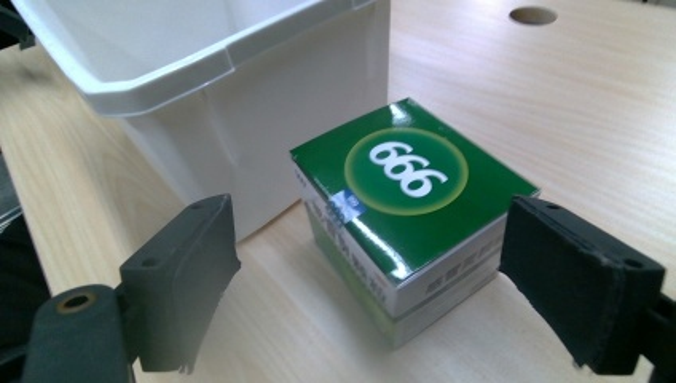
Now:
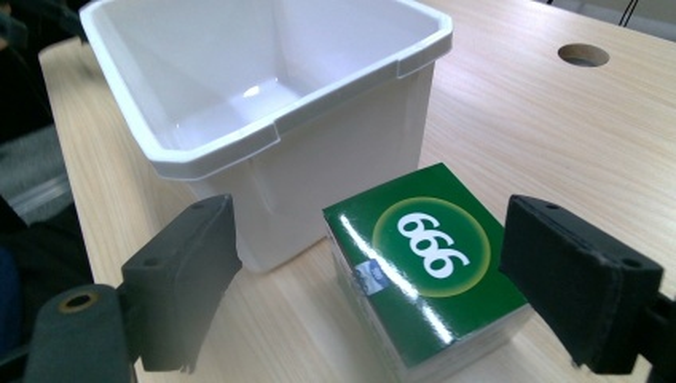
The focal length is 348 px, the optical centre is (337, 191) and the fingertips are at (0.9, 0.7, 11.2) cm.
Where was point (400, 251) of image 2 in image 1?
[375, 178]
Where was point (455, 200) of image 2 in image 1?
[427, 127]
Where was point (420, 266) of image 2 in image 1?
[396, 189]
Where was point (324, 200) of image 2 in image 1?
[291, 141]
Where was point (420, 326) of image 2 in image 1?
[402, 244]
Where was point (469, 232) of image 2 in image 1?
[444, 153]
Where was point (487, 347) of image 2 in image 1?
[476, 279]
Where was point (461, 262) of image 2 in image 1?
[439, 180]
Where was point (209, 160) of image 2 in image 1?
[154, 89]
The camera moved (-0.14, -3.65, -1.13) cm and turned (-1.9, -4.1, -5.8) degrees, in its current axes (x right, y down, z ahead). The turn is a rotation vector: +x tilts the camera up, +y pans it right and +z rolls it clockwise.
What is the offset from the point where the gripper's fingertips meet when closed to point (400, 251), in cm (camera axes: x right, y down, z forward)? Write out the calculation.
Same point in image 1: (375, 178)
Lens distortion: small
Without the rotation = (375, 178) rotated by (1.9, 4.1, 5.8) degrees = (402, 171)
Disparity in y = 171 - 251 = -80 px
Pixels from centre = 171 - 191 = -20 px
Depth = (focal length * move down - pixels from centre * move ahead) / disparity = (348 * (-3.65) - (-20) * (-1.13)) / (-80) = (-1270.2 - 22.6) / (-80) = -1292.8 / (-80) = 16.2 cm
Right of the camera = (x - centre x) * depth / focal length = (400 - 337) * 16.2 / 348 = 2.9 cm
Down from the camera = (y - centre y) * depth / focal length = (251 - 191) * 16.2 / 348 = 2.8 cm
From the fingertips = (right, down, depth) - fingertips = (2.9, 2.8, 16.2) - (0.9, 0.7, 11.2) = (2.0, 2.1, 5.0) cm
Would the fingertips close on that exact spot? no
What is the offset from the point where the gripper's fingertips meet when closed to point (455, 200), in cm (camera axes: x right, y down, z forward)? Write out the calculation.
Same point in image 1: (427, 127)
Lens distortion: small
Without the rotation = (427, 127) rotated by (1.9, 4.1, 5.8) degrees = (462, 124)
Disparity in y = 124 - 200 = -76 px
Pixels from centre = 124 - 191 = -67 px
Depth = (focal length * move down - pixels from centre * move ahead) / disparity = (348 * (-3.65) - (-67) * (-1.13)) / (-76) = (-1270.2 - 75.71) / (-76) = -1345.91 / (-76) = 17.7 cm
Right of the camera = (x - centre x) * depth / focal length = (455 - 337) * 17.7 / 348 = 6.0 cm
Down from the camera = (y - centre y) * depth / focal length = (200 - 191) * 17.7 / 348 = 0.5 cm
From the fingertips = (right, down, depth) - fingertips = (6.0, 0.5, 17.7) - (0.9, 0.7, 11.2) = (5.1, -0.2, 6.5) cm
Would the fingertips close on that exact spot? no
